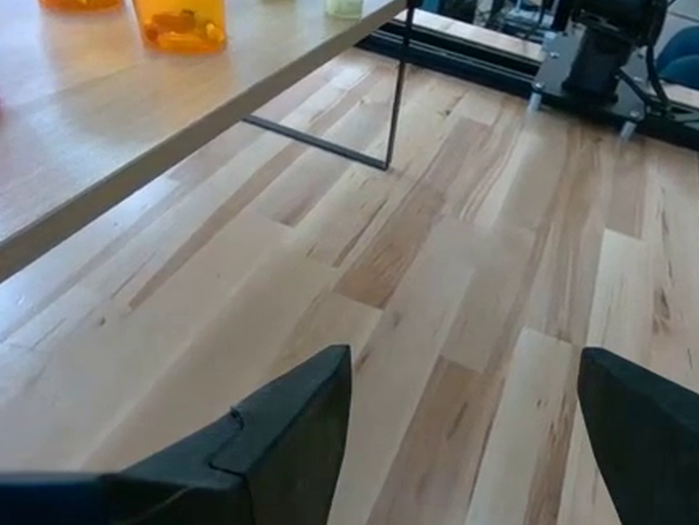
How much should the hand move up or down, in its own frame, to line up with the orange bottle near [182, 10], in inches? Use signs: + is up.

+3.6

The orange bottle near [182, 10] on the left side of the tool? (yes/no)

Yes

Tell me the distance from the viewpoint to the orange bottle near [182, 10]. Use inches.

9.3

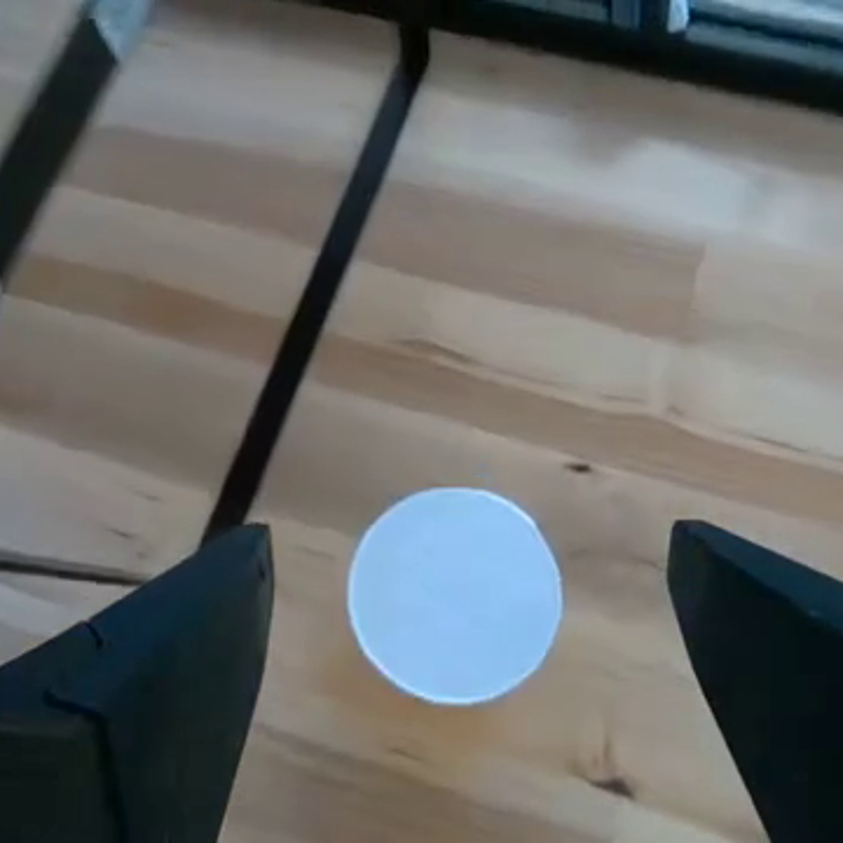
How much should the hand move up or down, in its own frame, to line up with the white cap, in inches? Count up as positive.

-1.1

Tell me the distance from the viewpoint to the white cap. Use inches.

6.1

